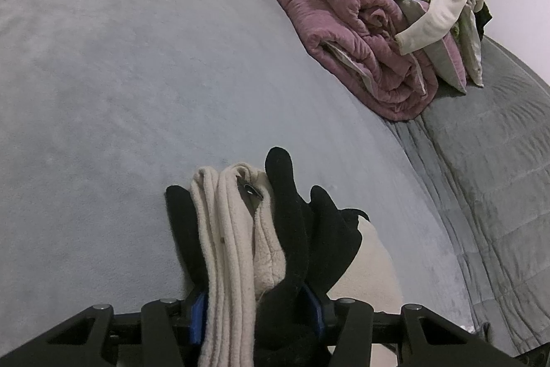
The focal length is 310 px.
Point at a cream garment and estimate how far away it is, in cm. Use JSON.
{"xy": [243, 254], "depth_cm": 12.7}
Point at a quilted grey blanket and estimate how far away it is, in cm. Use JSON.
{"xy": [496, 155], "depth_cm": 72.7}
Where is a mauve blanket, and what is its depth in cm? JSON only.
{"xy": [361, 20], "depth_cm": 71.2}
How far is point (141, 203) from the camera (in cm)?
16.6
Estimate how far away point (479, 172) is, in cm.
74.2
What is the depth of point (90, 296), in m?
0.120
